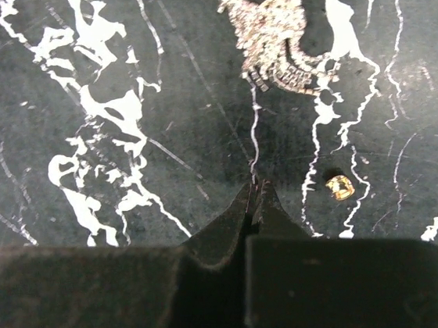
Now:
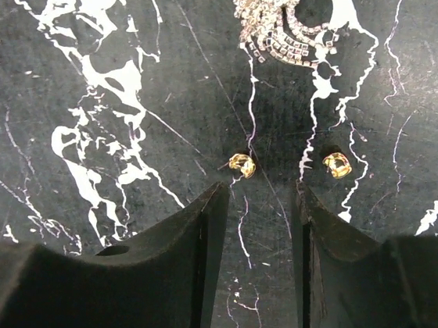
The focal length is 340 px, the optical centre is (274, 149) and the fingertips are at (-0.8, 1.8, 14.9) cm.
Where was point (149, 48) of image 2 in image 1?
[150, 78]
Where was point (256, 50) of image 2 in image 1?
[259, 79]
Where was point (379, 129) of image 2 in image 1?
[380, 151]
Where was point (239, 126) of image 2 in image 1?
[242, 152]
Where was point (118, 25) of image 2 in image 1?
[118, 56]
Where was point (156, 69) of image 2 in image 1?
[157, 98]
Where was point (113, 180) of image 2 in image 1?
[112, 207]
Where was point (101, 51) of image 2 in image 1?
[100, 81]
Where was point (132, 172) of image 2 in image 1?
[133, 198]
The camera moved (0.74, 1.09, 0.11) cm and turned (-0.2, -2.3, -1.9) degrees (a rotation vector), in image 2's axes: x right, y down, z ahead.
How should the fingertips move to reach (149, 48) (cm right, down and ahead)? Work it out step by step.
Match in image 1: (150, 78)
Lens distortion: small
Without the rotation = (150, 78) rotated by (0.2, 2.3, 1.9) degrees = (168, 74)
Disparity in y = 74 - 48 = 26 px
Pixels from centre = 74 - 149 = -75 px
Depth = (focal length × move down - pixels from centre × move ahead) / disparity = (340 × 1.09 - (-75) × 0.11) / 26 = (370.6 - (-8.25)) / 26 = 378.85 / 26 = 14.6 cm
Right of the camera = (x - centre x) × depth / focal length = (149 - 274) × 14.6 / 340 = -5.4 cm
Down from the camera = (y - centre y) × depth / focal length = (48 - 149) × 14.6 / 340 = -4.3 cm
From the fingertips = (right, down, depth) - fingertips = (-5.4, -4.3, 14.6) - (-0.8, 1.8, 14.9) = (-4.6, -6.1, -0.3) cm
Would the fingertips close on that exact spot? no
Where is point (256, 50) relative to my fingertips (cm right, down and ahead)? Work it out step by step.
Match in image 1: (259, 79)
Lens distortion: small
Without the rotation = (259, 79) rotated by (0.2, 2.3, 1.9) degrees = (275, 78)
Disparity in y = 78 - 50 = 28 px
Pixels from centre = 78 - 149 = -71 px
Depth = (focal length × move down - pixels from centre × move ahead) / disparity = (340 × 1.09 - (-71) × 0.11) / 28 = (370.6 - (-7.81)) / 28 = 378.41 / 28 = 13.5 cm
Right of the camera = (x - centre x) × depth / focal length = (256 - 274) × 13.5 / 340 = -0.7 cm
Down from the camera = (y - centre y) × depth / focal length = (50 - 149) × 13.5 / 340 = -3.9 cm
From the fingertips = (right, down, depth) - fingertips = (-0.7, -3.9, 13.5) - (-0.8, 1.8, 14.9) = (0.1, -5.7, -1.4) cm
Would the fingertips close on that exact spot? no
